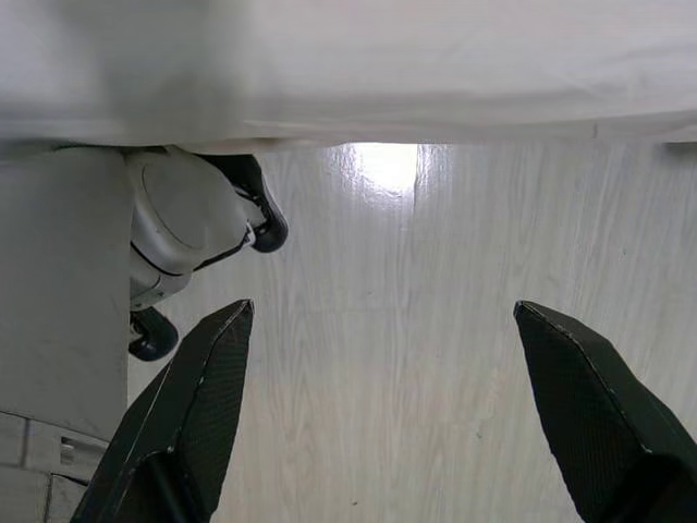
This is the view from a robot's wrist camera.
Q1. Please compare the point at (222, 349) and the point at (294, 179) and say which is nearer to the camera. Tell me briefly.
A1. The point at (222, 349) is closer.

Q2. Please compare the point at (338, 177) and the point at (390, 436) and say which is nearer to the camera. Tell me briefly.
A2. The point at (338, 177) is closer.

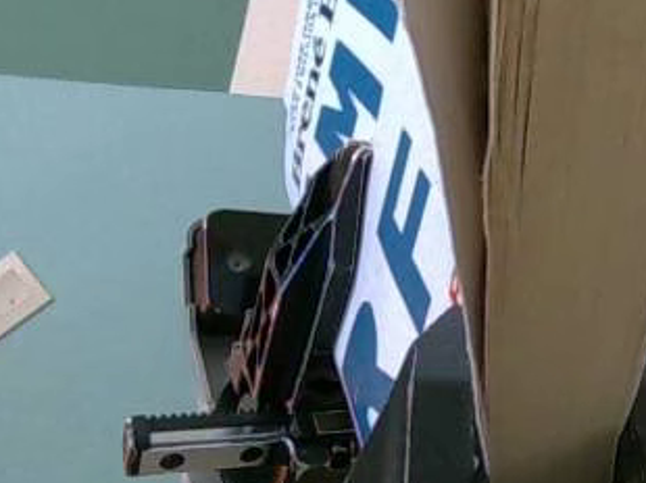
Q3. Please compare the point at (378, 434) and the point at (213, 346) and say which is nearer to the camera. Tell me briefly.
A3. The point at (378, 434) is closer.

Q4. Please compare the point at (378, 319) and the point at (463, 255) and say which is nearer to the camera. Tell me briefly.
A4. The point at (463, 255) is closer.

